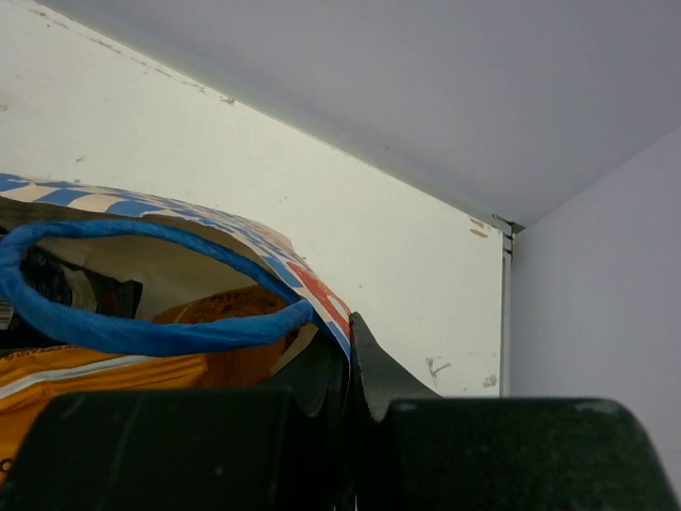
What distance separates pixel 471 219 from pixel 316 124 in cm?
27.2

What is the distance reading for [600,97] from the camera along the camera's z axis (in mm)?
486

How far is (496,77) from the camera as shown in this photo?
494 millimetres

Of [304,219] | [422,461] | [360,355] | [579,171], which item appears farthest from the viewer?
[579,171]

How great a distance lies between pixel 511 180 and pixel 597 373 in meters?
0.290

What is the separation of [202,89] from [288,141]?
0.126 m

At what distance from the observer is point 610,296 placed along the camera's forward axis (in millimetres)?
498

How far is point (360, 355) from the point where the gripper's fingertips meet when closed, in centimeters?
5.0

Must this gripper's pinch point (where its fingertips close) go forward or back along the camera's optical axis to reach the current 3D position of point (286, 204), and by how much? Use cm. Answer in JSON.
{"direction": "forward", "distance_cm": 36.2}

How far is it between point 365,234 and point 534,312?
0.888 feet

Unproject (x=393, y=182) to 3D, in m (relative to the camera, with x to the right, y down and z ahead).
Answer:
(0.063, -0.115, 0.604)

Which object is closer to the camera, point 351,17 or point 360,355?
point 360,355

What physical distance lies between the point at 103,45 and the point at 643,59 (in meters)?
0.619

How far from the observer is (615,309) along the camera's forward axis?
0.485 m

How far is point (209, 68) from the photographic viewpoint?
0.557 meters

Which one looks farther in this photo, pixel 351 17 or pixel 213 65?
pixel 213 65

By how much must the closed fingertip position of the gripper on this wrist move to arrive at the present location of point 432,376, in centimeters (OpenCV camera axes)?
(9.9, 11.5, 33.9)

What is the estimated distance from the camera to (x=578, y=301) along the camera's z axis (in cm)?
53.8

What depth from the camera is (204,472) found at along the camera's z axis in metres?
0.029

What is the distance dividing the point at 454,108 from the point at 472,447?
567 millimetres

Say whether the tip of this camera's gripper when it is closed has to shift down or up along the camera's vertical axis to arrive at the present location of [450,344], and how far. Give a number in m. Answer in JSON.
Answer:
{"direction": "down", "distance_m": 0.084}

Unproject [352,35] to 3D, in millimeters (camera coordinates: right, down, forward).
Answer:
(4, -267, 490)

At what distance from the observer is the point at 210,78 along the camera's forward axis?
551 millimetres

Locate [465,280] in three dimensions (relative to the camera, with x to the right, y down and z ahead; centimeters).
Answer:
(16.1, 2.5, 57.8)

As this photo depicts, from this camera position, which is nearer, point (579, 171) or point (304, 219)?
point (304, 219)

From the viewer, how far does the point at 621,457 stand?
0.030 m

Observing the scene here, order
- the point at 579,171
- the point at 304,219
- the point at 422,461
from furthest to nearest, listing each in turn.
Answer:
the point at 579,171, the point at 304,219, the point at 422,461
